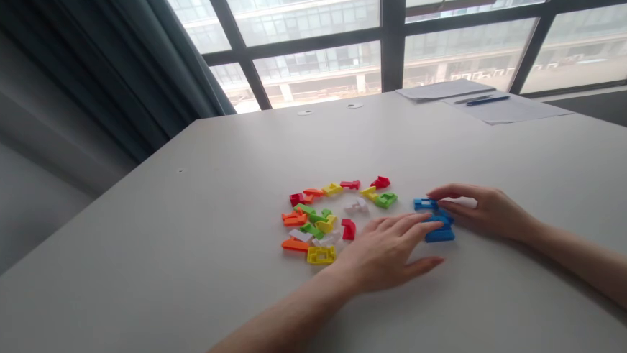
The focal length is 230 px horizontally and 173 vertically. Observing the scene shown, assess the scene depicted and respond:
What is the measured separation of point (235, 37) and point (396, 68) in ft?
2.84

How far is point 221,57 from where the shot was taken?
118.6cm

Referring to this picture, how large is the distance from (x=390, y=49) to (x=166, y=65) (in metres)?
1.09

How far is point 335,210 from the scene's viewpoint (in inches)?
15.55

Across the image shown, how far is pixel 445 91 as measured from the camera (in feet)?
2.63

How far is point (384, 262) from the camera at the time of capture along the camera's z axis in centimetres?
25.0

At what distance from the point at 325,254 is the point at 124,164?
141.3 centimetres

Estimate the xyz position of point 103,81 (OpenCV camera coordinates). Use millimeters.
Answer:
(-940, -571, 1067)

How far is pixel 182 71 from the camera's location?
106.6 centimetres

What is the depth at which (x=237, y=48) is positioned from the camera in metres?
1.16

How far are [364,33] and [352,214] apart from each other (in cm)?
132.3

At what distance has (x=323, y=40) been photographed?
1161mm

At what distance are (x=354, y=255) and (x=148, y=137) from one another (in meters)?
1.42

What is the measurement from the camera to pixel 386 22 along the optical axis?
106.1 centimetres

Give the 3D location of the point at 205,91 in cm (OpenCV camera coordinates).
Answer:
(-53.0, -56.2, 114.3)

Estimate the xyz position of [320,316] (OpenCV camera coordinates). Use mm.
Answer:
(8, 180, 223)

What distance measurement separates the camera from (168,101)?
3.848ft
